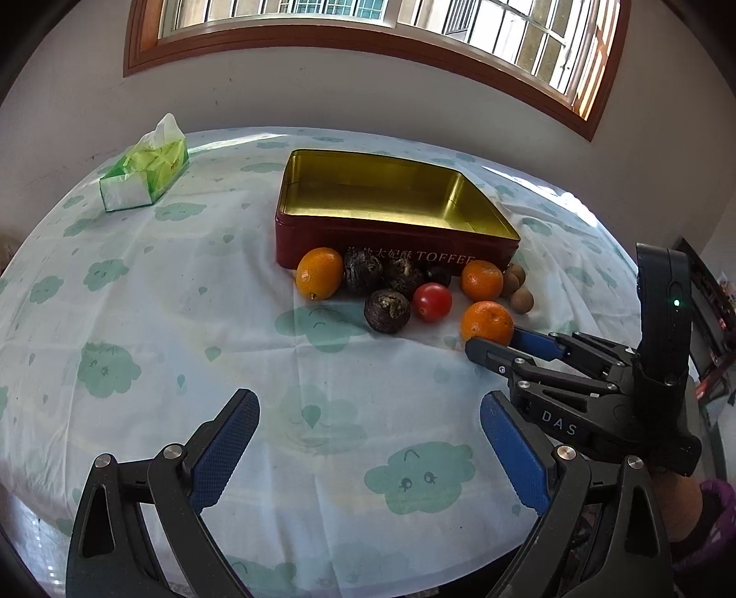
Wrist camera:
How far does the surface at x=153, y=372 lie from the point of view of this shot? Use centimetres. 14.5 cm
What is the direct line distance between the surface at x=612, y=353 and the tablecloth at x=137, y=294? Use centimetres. 38.4 cm
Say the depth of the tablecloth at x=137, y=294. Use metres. 0.180 m
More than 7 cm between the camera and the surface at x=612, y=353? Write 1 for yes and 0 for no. 1
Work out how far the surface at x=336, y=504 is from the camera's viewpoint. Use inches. 4.9 in
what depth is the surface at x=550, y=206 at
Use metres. 0.537 m
